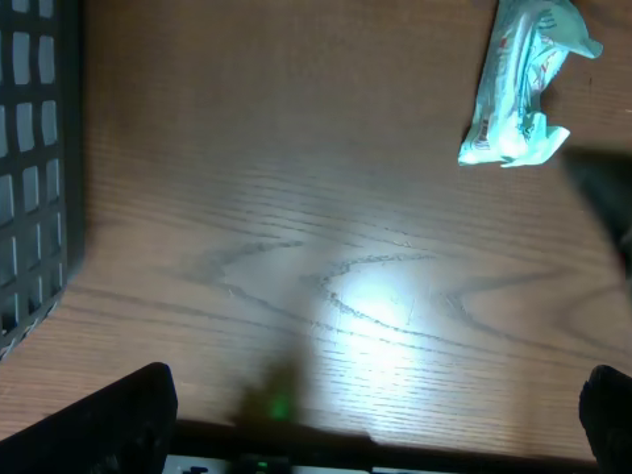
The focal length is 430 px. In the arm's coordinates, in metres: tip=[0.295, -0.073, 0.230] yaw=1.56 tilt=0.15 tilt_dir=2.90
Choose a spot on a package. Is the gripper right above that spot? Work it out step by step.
Package: at (540, 32)
Going straight down, the gripper lands at: (364, 185)
Offset right in the picture ≈ 0.101 m
Offset up in the picture ≈ 0.100 m
Picture right, in the arm's axes = (cos(yaw), sin(yaw)) = (cos(1.56), sin(1.56)) = (0.011, 1.000)
Picture up, in the arm's axes = (-sin(yaw), cos(yaw)) = (-1.000, 0.011)
Move = offset right × picture right + offset up × picture up = 0.101 × (0.011, 1.000) + 0.100 × (-1.000, 0.011) = (-0.099, 0.102) m
Target = tip + move = (0.295, -0.073) + (-0.099, 0.102) = (0.196, 0.029) m
Length of the move = √((-0.099)² + 0.102²) = 0.142 m
Lined up (within 0.02 m)? 0.142 ≥ 0.02, so no
